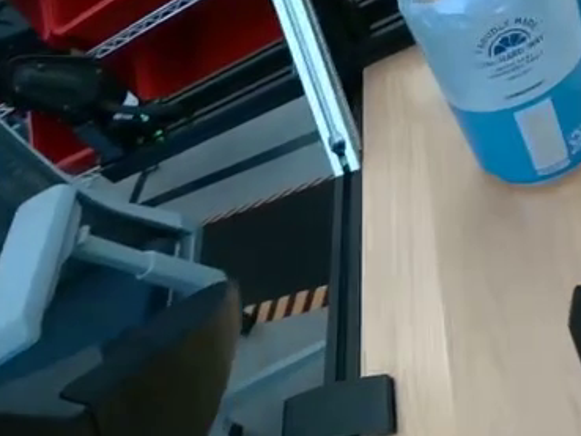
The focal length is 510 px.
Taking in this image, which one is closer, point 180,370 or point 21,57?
point 180,370

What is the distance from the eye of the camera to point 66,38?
1.377 metres

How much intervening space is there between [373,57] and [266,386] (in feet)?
3.246

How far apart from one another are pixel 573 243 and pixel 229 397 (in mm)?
1116

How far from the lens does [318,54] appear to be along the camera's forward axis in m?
0.333

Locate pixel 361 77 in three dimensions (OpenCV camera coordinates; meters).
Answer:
(0.056, -0.108, 0.389)

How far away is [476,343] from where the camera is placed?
0.215 m

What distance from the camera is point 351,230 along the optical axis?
0.983 ft

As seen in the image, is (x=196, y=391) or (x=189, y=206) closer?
(x=196, y=391)

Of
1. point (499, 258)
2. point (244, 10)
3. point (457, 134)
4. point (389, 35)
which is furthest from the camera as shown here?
point (244, 10)

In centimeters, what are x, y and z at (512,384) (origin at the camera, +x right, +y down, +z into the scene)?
(8.9, 6.7, 19.6)

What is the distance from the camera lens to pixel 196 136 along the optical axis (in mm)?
470

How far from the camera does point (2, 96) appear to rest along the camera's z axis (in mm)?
434

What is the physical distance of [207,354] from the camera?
0.091 meters

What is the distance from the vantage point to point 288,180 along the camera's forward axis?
1.823 meters

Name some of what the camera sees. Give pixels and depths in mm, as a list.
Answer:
- black frame rail (347,254): 291 mm

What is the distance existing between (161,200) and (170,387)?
2.288 meters

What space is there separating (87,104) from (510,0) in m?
0.384
